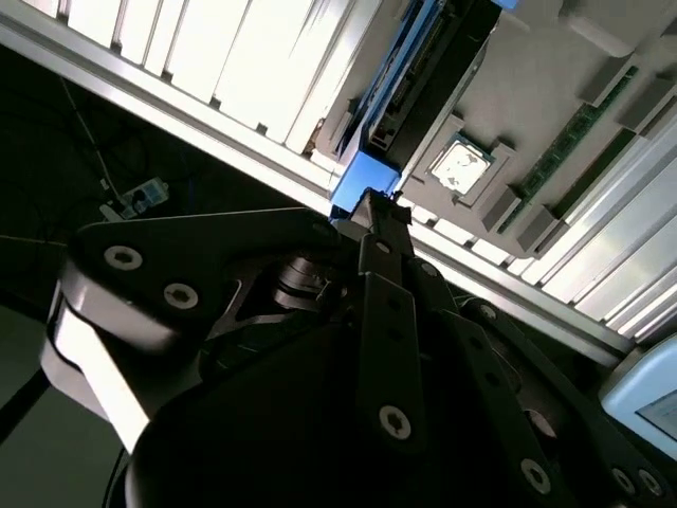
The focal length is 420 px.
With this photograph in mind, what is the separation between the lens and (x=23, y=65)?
1.087 metres

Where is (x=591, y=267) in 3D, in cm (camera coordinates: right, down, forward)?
(22.3, 1.3, 36.3)

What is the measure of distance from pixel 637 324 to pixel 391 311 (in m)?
0.405

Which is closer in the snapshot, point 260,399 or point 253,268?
point 260,399

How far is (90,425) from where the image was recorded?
4.461 feet

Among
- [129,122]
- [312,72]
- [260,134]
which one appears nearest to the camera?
[312,72]

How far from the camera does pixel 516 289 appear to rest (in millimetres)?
381

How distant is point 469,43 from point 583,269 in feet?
0.948

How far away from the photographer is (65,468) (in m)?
1.249

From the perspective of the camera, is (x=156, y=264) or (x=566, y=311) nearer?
(x=156, y=264)

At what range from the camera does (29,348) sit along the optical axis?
1.364 metres

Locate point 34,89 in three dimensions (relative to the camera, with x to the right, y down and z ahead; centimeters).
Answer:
(-81.5, -43.8, 111.5)

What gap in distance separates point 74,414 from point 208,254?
161.9cm

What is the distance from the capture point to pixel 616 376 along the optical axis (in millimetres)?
398

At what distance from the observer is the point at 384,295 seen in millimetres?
96

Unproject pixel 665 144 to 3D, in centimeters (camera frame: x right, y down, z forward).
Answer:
(24.4, -8.0, 30.7)

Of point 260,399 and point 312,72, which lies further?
point 312,72

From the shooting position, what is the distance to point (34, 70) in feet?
3.583

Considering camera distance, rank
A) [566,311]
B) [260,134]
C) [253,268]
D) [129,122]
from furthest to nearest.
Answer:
1. [129,122]
2. [566,311]
3. [260,134]
4. [253,268]

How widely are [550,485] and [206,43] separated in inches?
12.63

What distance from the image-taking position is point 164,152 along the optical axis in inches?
46.37

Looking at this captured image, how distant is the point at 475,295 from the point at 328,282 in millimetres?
304

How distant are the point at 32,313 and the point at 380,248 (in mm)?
1712
